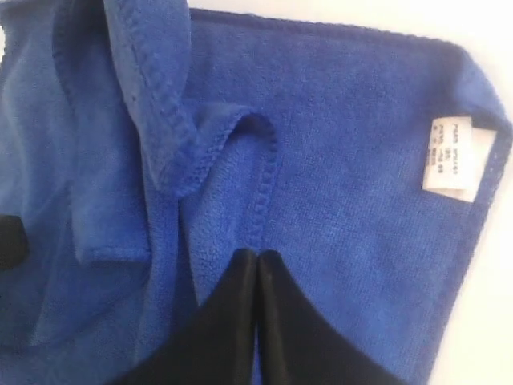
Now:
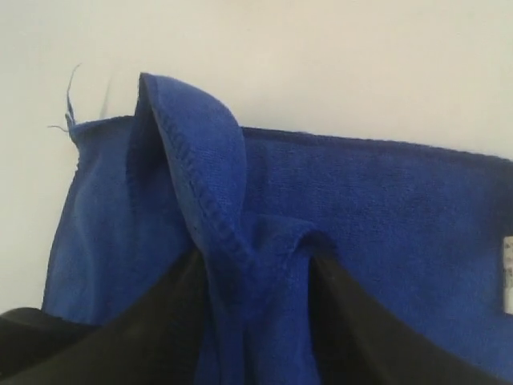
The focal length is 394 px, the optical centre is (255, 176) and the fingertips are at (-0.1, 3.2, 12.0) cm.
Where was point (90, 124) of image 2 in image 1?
[16, 1]
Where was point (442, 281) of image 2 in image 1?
[371, 162]
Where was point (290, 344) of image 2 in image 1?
[225, 223]
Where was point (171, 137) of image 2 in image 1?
out of view
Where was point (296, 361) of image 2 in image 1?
[228, 236]
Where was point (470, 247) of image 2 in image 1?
[401, 130]
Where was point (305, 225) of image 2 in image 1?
[245, 109]
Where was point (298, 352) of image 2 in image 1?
[231, 228]
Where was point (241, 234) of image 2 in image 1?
[183, 109]
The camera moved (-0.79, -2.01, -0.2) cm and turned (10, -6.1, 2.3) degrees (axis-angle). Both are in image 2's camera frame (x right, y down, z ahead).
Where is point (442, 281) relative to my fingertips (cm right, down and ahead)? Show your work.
In image 1: (371, 162)
Lens distortion: small
With the camera's turn undone = (371, 162) rotated by (-10, 6.1, -2.3) degrees = (420, 226)
Shift in y = 226 - 281 = -55 px
Pixels from centre = 226 - 176 = 50 px
Depth = (focal length · move down - pixels from centre · move ahead) / shift = (394 · (-2.01) - 50 · (-0.2)) / (-55) = (-791.94 - (-10)) / (-55) = -781.94 / (-55) = 14.2 cm
Right of the camera = (x - centre x) · depth / focal length = (442 - 255) · 14.2 / 394 = 6.7 cm
Down from the camera = (y - centre y) · depth / focal length = (281 - 176) · 14.2 / 394 = 3.8 cm
From the fingertips = (right, down, depth) - fingertips = (6.7, 3.8, 14.2) - (-0.1, 3.2, 12.0) = (6.8, 0.6, 2.2) cm
Between the fingers? no
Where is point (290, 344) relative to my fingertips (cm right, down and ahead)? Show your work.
In image 1: (225, 223)
Lens distortion: small
With the camera's turn undone = (225, 223) rotated by (-10, 6.1, -2.3) degrees = (270, 295)
Shift in y = 295 - 344 = -49 px
Pixels from centre = 295 - 176 = 119 px
Depth = (focal length · move down - pixels from centre · move ahead) / shift = (394 · (-2.01) - 119 · (-0.2)) / (-49) = (-791.94 - (-23.8)) / (-49) = -768.14 / (-49) = 15.7 cm
Right of the camera = (x - centre x) · depth / focal length = (290 - 255) · 15.7 / 394 = 1.4 cm
Down from the camera = (y - centre y) · depth / focal length = (344 - 176) · 15.7 / 394 = 6.7 cm
From the fingertips = (right, down, depth) - fingertips = (1.4, 6.7, 15.7) - (-0.1, 3.2, 12.0) = (1.5, 3.5, 3.7) cm
Between the fingers? no
